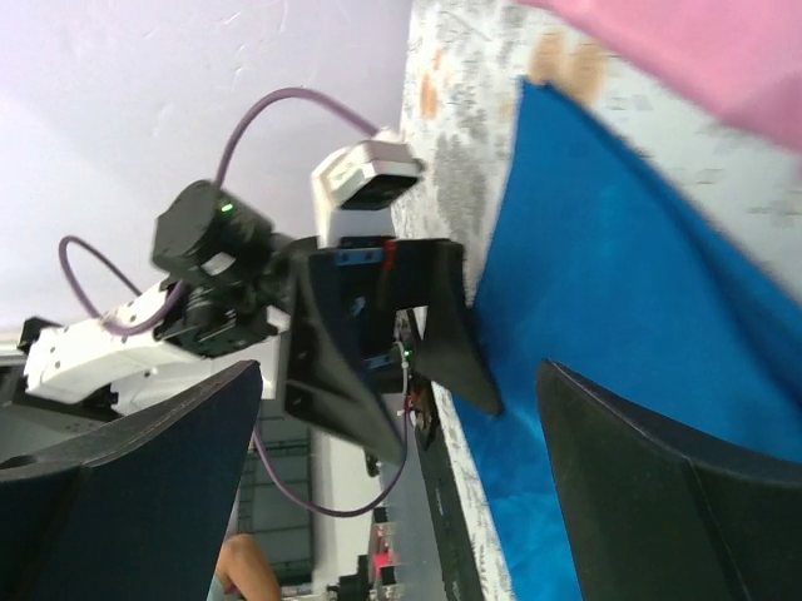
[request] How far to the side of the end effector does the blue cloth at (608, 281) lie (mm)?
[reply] 86 mm right
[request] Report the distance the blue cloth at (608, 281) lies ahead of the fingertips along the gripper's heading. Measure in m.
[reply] 0.06 m
